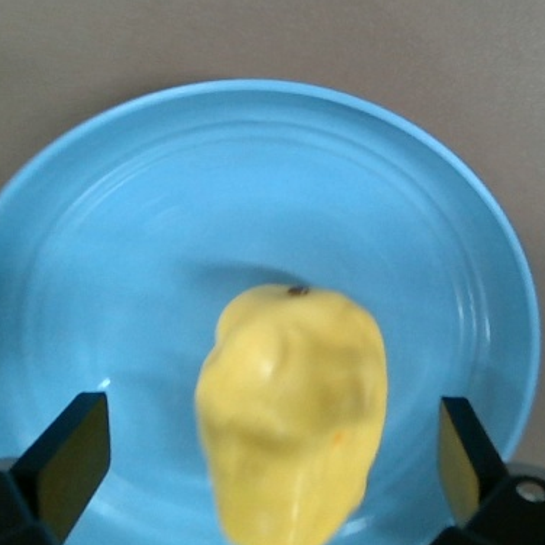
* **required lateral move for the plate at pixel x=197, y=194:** left
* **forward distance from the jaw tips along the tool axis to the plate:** 0.030 meters
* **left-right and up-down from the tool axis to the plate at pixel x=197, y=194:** 0.028 meters left / 0.060 meters up
